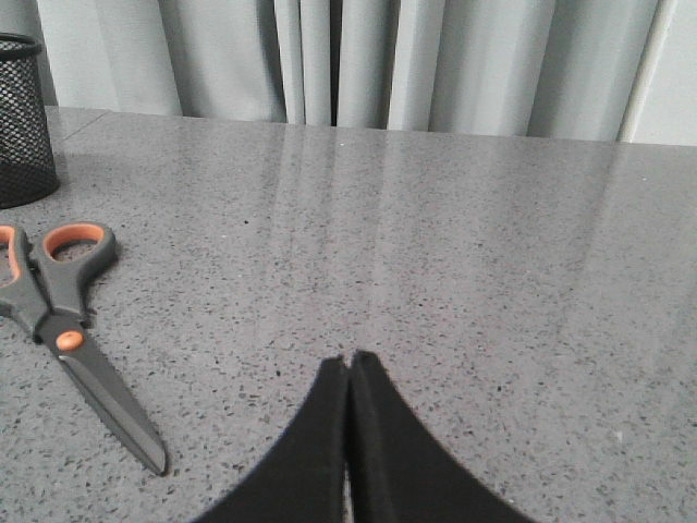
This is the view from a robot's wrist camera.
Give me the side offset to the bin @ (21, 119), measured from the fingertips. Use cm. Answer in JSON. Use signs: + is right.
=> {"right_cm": -20.7}
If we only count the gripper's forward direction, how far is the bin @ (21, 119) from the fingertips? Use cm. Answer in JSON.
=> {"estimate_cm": 25.3}
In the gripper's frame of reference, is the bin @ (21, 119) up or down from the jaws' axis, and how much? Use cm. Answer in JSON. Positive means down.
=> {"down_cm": -2.9}
